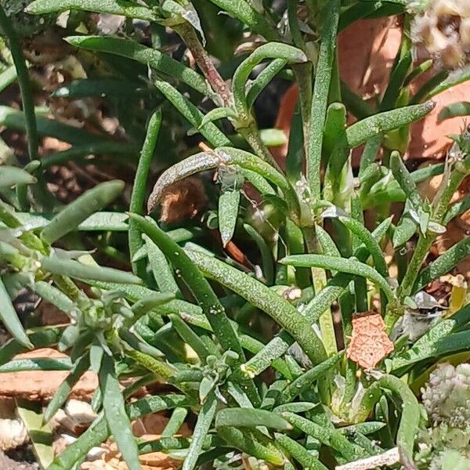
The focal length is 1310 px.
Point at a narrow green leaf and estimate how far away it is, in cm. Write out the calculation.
Location: (199, 294)
Edges: (135, 214), (257, 399)
Size in the image = √((257 - 135)² + (399 - 214)²) = 222 px
Actual size ≈ 2.5 cm
Distance from the camera = focal length × actual size / size in the image = 1310 × 2.5 / 222 = 14.8 cm
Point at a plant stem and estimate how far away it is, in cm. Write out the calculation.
Location: (318, 288)
Edges: (309, 227), (330, 354)
Size in the image = √((330 - 309)² + (354 - 227)²) = 129 px
Actual size ≈ 1.6 cm
Distance from the camera = focal length × actual size / size in the image = 1310 × 1.6 / 129 = 16.2 cm
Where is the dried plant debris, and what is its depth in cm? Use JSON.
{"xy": [369, 341], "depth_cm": 15.6}
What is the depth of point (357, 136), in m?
0.155
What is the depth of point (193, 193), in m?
0.181
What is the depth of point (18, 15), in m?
0.168
